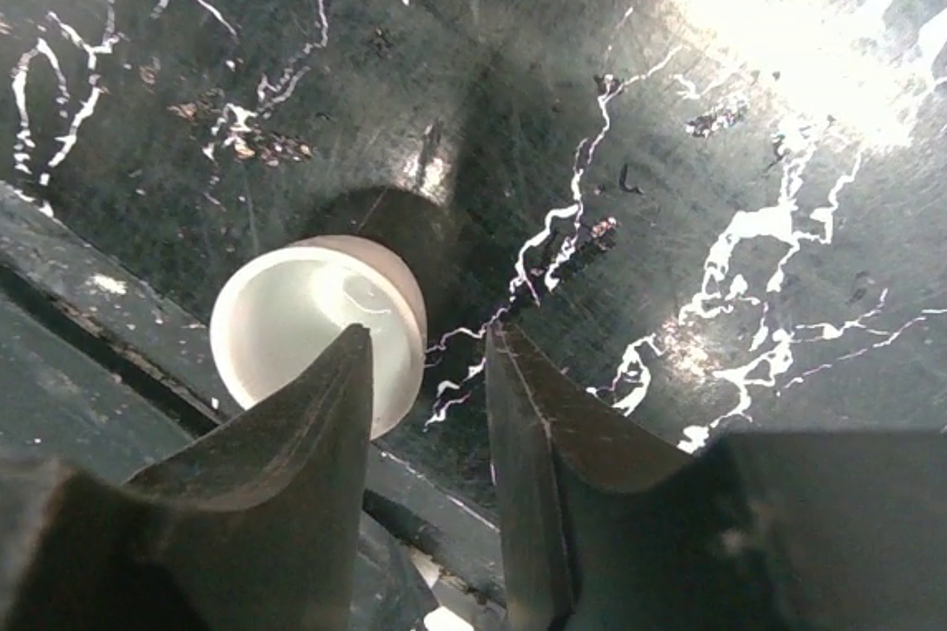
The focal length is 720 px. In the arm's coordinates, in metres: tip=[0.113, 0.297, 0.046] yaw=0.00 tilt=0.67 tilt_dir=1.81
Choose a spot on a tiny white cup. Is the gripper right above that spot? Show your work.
Tiny white cup: at (308, 320)
Going straight down, the gripper lands at: (410, 315)
Offset right in the picture ≈ -0.025 m
Offset up in the picture ≈ -0.003 m
Picture right, in the arm's axes = (cos(yaw), sin(yaw)) = (cos(0.00), sin(0.00)) = (1.000, 0.000)
Picture up, in the arm's axes = (-sin(yaw), cos(yaw)) = (0.000, 1.000)
Move = offset right * picture right + offset up * picture up = -0.025 * (1.000, 0.000) + (-0.003) * (0.000, 1.000) = (-0.025, -0.003) m
New position = tip + move = (0.113, 0.297) + (-0.025, -0.003) = (0.088, 0.294) m
Distance to move = sqrt((-0.025)^2 + (-0.003)^2) = 0.025 m
Lined up (within 0.02 m)? 0.025 >= 0.02, so no
